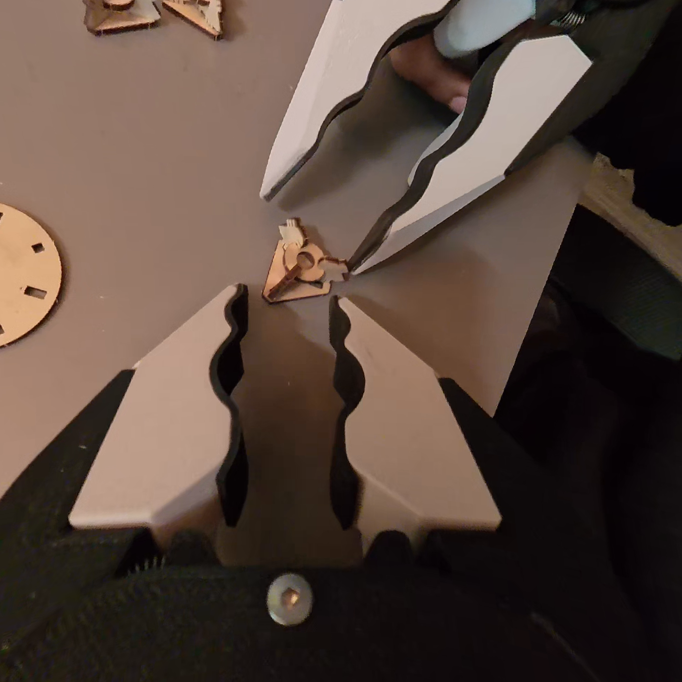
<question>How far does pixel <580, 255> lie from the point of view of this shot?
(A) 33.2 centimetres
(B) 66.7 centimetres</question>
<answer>(A) 33.2 centimetres</answer>
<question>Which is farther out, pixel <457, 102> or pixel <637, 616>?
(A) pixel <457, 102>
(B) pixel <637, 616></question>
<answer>(A) pixel <457, 102></answer>
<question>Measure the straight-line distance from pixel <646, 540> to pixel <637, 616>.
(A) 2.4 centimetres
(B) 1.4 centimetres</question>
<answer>(A) 2.4 centimetres</answer>
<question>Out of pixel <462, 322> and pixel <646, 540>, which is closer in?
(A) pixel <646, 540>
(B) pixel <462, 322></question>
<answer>(A) pixel <646, 540></answer>
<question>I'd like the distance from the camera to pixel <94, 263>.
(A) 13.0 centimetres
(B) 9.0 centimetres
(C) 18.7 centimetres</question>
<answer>(A) 13.0 centimetres</answer>
